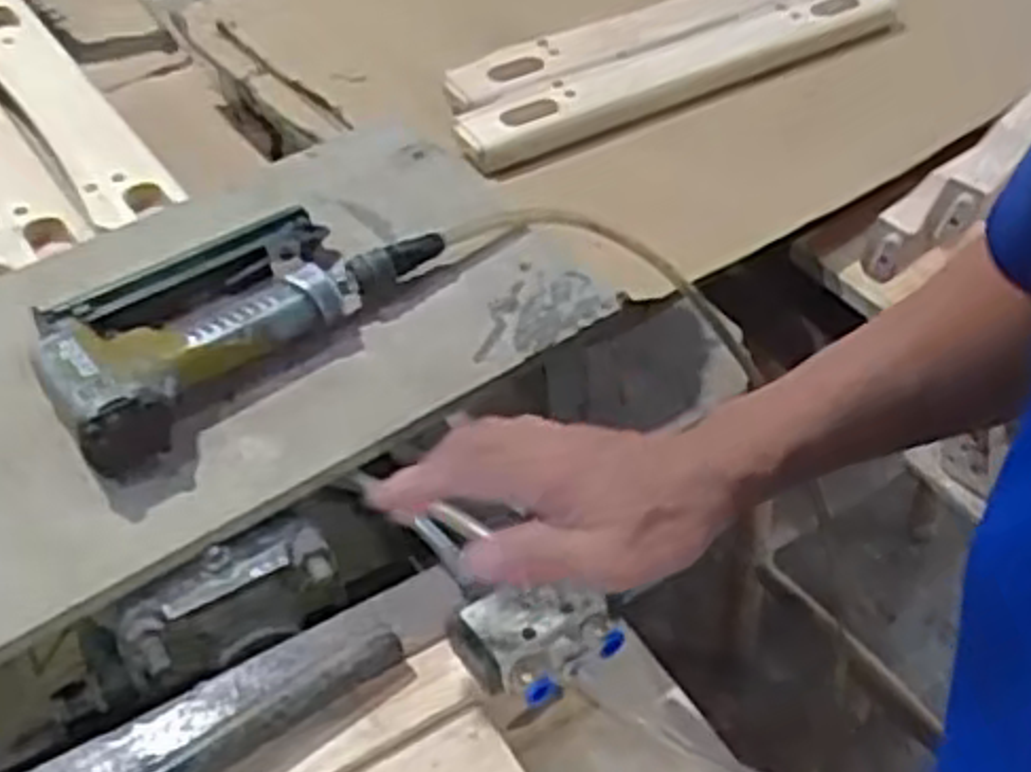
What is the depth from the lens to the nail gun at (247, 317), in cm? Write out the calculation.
Edge pixels: (91, 468), (443, 236)
Actual size across the line of sight ≈ 25.0 cm
Size in pixels = √((443 − 91)² + (468 − 236)²) = 422 px
Focal length ≈ 1200 px
Depth = focal length × actual size ÷ size in pixels = 1200 × 25.0 ÷ 422 = 71.1 cm
